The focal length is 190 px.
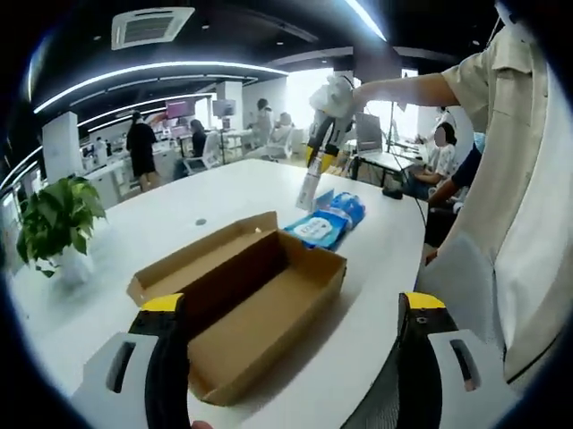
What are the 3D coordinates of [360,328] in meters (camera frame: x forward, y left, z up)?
(0.261, -0.113, -0.196)

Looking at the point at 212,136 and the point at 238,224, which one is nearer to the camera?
the point at 238,224

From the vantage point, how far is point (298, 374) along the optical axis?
0.645 ft

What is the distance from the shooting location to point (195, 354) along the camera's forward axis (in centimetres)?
20.5

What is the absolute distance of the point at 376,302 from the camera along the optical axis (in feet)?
1.006

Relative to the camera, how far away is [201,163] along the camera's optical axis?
7.965ft

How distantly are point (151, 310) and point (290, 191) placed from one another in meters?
0.724

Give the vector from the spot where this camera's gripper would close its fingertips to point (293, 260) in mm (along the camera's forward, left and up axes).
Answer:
(255, -2, -48)

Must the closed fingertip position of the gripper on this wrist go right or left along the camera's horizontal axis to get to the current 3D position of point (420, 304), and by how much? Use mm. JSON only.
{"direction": "right", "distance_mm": 76}

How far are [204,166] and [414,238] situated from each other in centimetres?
268.2

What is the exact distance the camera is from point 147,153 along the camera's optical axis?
6.419ft

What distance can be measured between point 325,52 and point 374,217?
457.1 centimetres

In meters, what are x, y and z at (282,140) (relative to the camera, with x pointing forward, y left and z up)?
(2.939, 0.179, 1.182)

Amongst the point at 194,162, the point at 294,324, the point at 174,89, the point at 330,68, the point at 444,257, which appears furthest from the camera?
the point at 174,89

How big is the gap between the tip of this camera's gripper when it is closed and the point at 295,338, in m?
0.162

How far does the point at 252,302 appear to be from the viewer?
313 mm

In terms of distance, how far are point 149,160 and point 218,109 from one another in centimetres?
179.1

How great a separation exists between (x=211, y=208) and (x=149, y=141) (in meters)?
2.362

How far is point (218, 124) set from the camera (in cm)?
338.2

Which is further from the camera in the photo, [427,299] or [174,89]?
[174,89]

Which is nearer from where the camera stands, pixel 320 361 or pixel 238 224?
pixel 320 361

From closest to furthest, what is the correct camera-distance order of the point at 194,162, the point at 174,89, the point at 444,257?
the point at 444,257, the point at 194,162, the point at 174,89

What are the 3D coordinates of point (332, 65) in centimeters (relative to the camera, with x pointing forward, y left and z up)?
(382.4, -104.3, 392.0)

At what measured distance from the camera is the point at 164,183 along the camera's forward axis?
2.478 m

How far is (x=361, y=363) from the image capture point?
204 millimetres

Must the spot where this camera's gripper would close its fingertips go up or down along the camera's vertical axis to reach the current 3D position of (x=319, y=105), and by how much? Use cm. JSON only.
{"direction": "up", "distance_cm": 24.8}

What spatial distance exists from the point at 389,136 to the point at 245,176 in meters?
1.519
